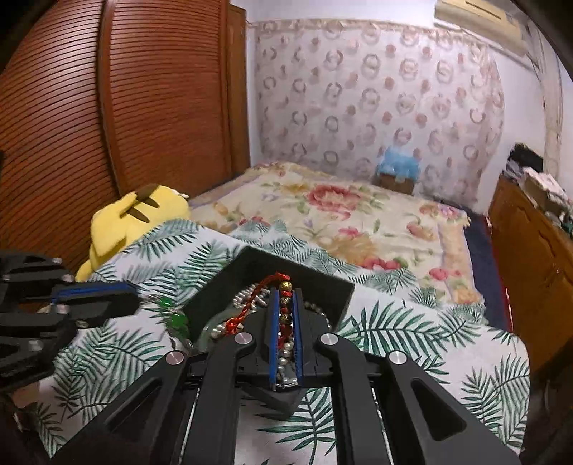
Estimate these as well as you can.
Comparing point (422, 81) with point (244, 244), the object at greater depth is point (422, 81).
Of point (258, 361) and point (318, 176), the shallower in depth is point (258, 361).
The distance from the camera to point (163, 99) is 72 centimetres.
